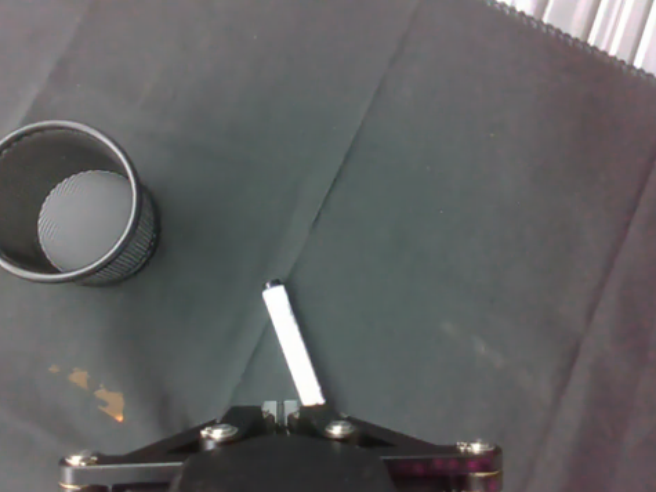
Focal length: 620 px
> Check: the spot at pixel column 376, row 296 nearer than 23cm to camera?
no
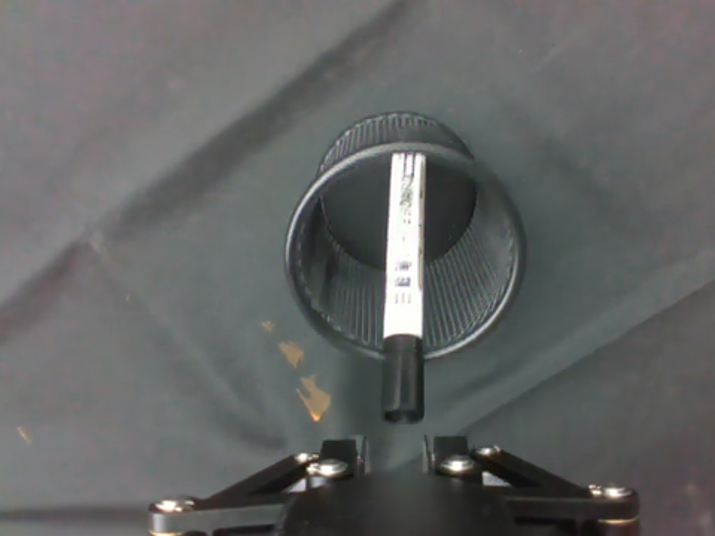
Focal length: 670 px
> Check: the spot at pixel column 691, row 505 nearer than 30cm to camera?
no
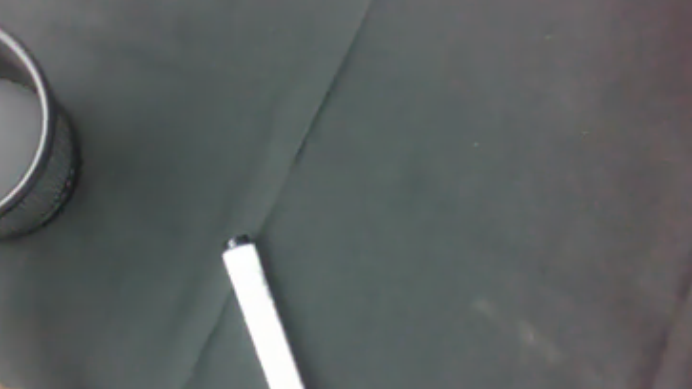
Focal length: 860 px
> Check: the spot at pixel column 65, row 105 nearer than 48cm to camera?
yes
